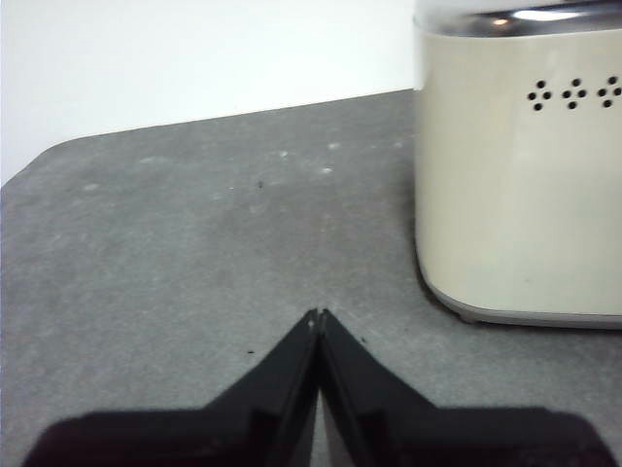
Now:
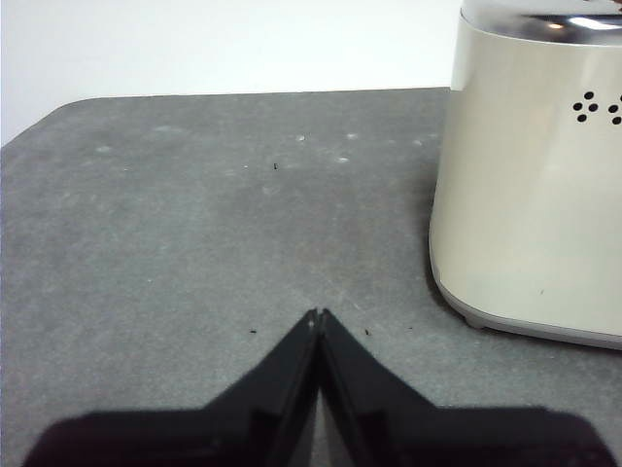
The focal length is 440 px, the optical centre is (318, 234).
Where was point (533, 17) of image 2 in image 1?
[478, 16]
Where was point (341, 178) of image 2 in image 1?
[326, 189]
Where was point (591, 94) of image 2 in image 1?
[543, 83]
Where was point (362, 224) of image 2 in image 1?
[350, 232]
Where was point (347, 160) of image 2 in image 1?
[331, 170]
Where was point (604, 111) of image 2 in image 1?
[559, 97]
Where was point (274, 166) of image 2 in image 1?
[259, 185]
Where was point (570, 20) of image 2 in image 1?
[514, 15]
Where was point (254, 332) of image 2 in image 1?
[251, 352]
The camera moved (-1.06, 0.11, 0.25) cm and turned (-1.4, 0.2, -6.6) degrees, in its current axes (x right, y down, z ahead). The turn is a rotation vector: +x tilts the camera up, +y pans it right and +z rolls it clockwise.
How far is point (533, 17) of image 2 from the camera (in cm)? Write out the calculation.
In image 1: (478, 16)
Lens distortion: small
Without the rotation = (478, 16) rotated by (1.4, -0.2, 6.6) degrees = (503, 23)
Shift in x = 503 − 533 = -30 px
Pixels from centre = 503 − 318 = 185 px
Depth = (focal length × move right − pixels from centre × move ahead) ÷ shift = (440 × (-1.06) − 185 × 0.25) ÷ (-30) = (-466.4 − 46.25) ÷ (-30) = -512.65 ÷ (-30) = 17.1 cm
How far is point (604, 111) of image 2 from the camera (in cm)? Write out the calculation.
In image 1: (559, 97)
Lens distortion: small
Without the rotation = (559, 97) rotated by (1.4, -0.2, 6.6) degrees = (574, 114)
Shift in x = 574 − 604 = -30 px
Pixels from centre = 574 − 318 = 256 px
Depth = (focal length × move right − pixels from centre × move ahead) ÷ shift = (440 × (-1.06) − 256 × 0.25) ÷ (-30) = (-466.4 − 64) ÷ (-30) = -530.4 ÷ (-30) = 17.7 cm
